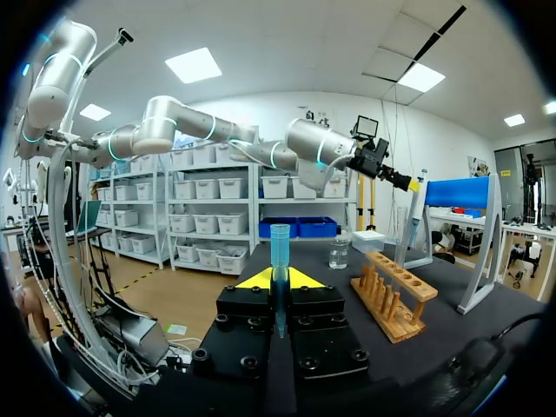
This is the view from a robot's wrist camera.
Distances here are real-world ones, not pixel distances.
> Length of the straight line joining pixel <248, 76> and pixel <156, 88>? Use a full sentence.
In the real scene, pixel <248, 76> and pixel <156, 88> are separated by 1.45 m, point to point.
> Let me check the distance from pixel <347, 210> to pixel <144, 109>. Tell me briefly.
The 3D distance between pixel <347, 210> and pixel <144, 109> comes to 3.91 m.
> Tell me the distance between pixel <367, 164> and pixel <239, 228>. Tell me briefly.
The Euclidean distance from pixel <367, 164> to pixel <239, 228> measures 1.82 m.
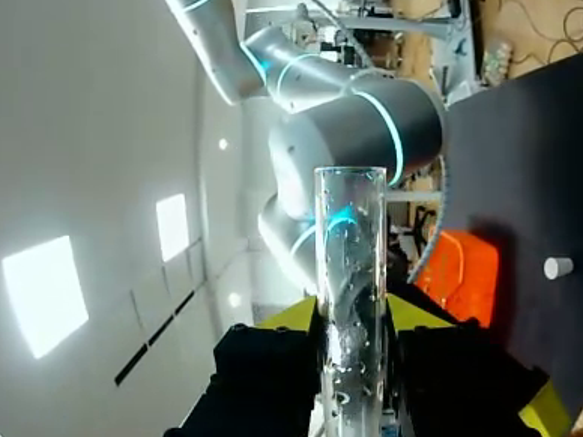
> Length of the straight line joining pixel <579, 42> and pixel <388, 9>? Use a full sentence.
In the real scene, pixel <579, 42> and pixel <388, 9> are separated by 3.95 m, point to point.
> Let me check the distance from pixel <516, 335> to pixel <229, 123>. Tell me briefly.
The 3D distance between pixel <516, 335> and pixel <229, 123> comes to 4.77 m.
> Tell me the distance between pixel <247, 251> and pixel <247, 3>. Tell me briefly.
The Euclidean distance from pixel <247, 251> to pixel <247, 3> measures 4.44 m.
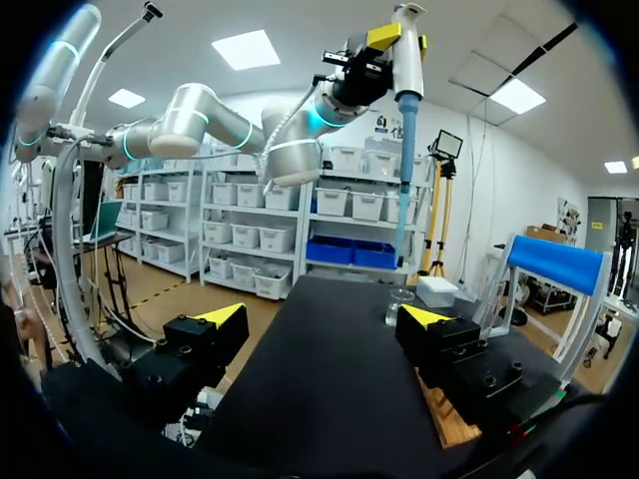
> Length of the straight line joining pixel <251, 252> and pixel <363, 154>? Use a full sentence.
In the real scene, pixel <251, 252> and pixel <363, 154> are separated by 1.46 m, point to point.
> Let me check the distance from pixel <267, 86> to pixel <235, 291>. Tell me briefly.
The 3D distance between pixel <267, 86> and pixel <235, 291> comes to 2.66 m.
> Tell me the distance between pixel <387, 93> and pixel <193, 132>. Tell me briefly.
The Euclidean distance from pixel <387, 93> to pixel <193, 132> measures 2.67 m.
